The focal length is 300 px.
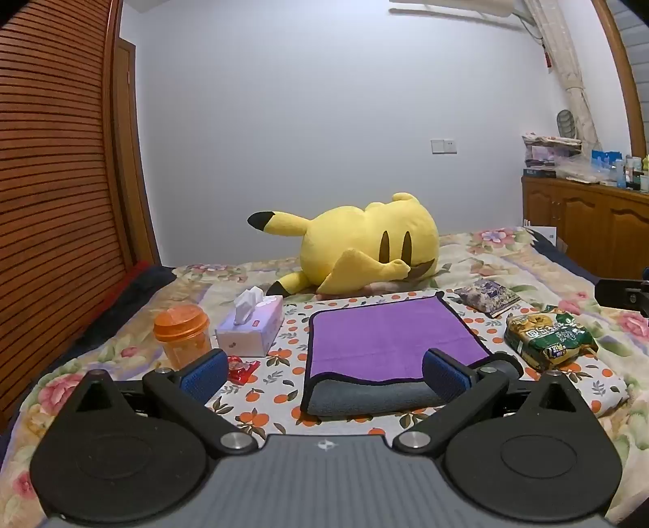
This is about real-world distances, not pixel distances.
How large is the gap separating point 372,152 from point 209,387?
1.845 m

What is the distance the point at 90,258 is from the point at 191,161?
1284 millimetres

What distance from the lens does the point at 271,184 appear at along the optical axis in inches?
70.73

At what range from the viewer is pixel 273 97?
161.1 centimetres

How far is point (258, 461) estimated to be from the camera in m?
0.053

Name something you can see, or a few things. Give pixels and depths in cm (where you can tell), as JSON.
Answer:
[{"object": "red wrapper", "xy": [241, 368], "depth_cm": 46.9}, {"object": "tissue box", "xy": [252, 329], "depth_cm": 50.8}, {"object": "green snack bag", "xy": [548, 337], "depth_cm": 37.8}, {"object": "wooden cabinet", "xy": [588, 219]}, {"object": "purple packet", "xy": [487, 297], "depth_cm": 57.7}, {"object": "orange cup", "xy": [183, 333], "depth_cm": 36.0}]

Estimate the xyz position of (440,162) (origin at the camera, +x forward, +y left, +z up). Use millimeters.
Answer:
(1732, -722, 759)

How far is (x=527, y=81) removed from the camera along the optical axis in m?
1.480

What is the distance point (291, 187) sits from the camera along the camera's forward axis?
180.3cm

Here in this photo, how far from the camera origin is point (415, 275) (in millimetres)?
785

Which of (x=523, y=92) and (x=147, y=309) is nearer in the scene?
(x=147, y=309)

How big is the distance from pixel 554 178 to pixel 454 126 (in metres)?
0.728

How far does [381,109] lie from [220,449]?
1.957 m

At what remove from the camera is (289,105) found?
163.2cm

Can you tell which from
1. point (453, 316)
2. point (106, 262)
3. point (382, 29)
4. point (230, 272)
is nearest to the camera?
point (453, 316)

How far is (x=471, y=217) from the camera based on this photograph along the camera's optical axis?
72.58 inches

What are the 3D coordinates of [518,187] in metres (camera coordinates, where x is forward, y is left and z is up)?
(1.753, -1.345, 0.659)

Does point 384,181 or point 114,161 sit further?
point 384,181
